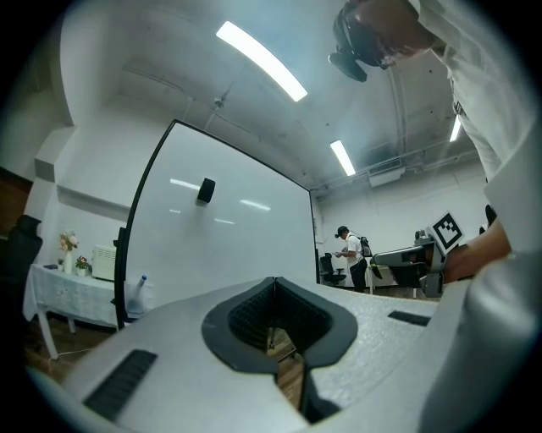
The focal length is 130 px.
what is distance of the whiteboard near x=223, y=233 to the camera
1.9 ft.
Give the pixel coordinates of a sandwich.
Can't see any sandwich.
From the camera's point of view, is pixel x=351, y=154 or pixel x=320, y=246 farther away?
Pixel x=320, y=246.
